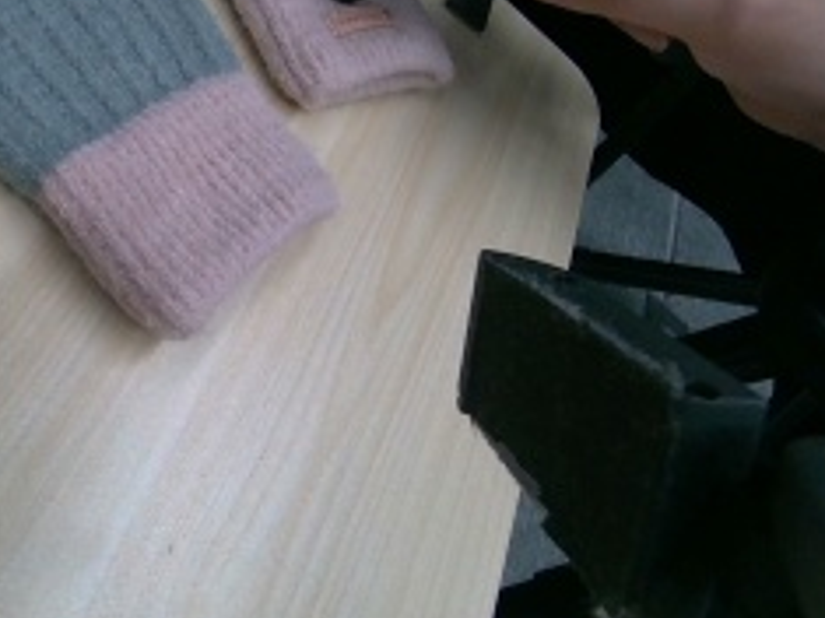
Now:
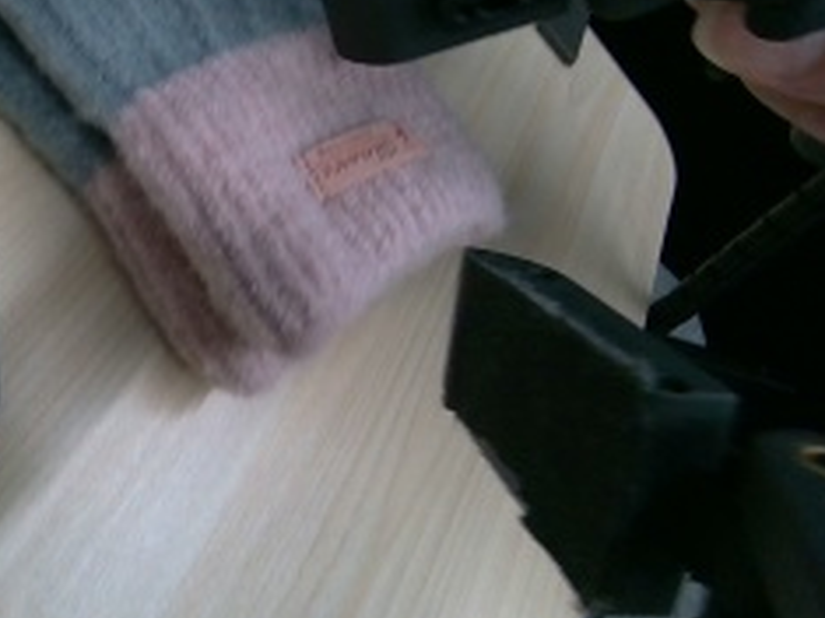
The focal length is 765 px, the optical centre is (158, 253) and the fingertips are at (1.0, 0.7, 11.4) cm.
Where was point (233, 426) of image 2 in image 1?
[182, 366]
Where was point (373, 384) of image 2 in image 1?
[305, 325]
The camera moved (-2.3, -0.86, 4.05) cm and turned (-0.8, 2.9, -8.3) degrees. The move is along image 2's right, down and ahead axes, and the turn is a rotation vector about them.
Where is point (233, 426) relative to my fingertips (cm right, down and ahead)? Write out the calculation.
Same point in image 1: (182, 366)
Lens distortion: small
Without the rotation = (182, 366) rotated by (0.8, -2.9, 8.3) degrees = (128, 355)
Disparity in x = 128 - 233 = -105 px
Pixels from centre = 128 - 158 = -30 px
Depth = (focal length · move right - pixels from centre · move ahead) / disparity = (765 · (-2.3) - (-30) · 4.05) / (-105) = (-1759.5 - (-121.5)) / (-105) = -1638 / (-105) = 15.6 cm
Right of the camera = (x - centre x) · depth / focal length = (233 - 158) · 15.6 / 765 = 1.5 cm
Down from the camera = (y - centre y) · depth / focal length = (426 - 253) · 15.6 / 765 = 3.5 cm
Offset = (right, down, depth) - fingertips = (1.5, 3.5, 15.6) - (1.0, 0.7, 11.4) = (0.5, 2.8, 4.2) cm
Would closing now pinch that exact spot? no
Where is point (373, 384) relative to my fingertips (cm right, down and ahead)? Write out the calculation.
Same point in image 1: (305, 325)
Lens distortion: small
Without the rotation = (305, 325) rotated by (0.8, -2.9, 8.3) degrees = (254, 331)
Disparity in x = 254 - 373 = -119 px
Pixels from centre = 254 - 158 = 96 px
Depth = (focal length · move right - pixels from centre · move ahead) / disparity = (765 · (-2.3) - 96 · 4.05) / (-119) = (-1759.5 - 388.8) / (-119) = -2148.3 / (-119) = 18.1 cm
Right of the camera = (x - centre x) · depth / focal length = (373 - 158) · 18.1 / 765 = 5.1 cm
Down from the camera = (y - centre y) · depth / focal length = (384 - 253) · 18.1 / 765 = 3.1 cm
Offset = (right, down, depth) - fingertips = (5.1, 3.1, 18.1) - (1.0, 0.7, 11.4) = (4.1, 2.4, 6.7) cm
Would closing now pinch that exact spot? no
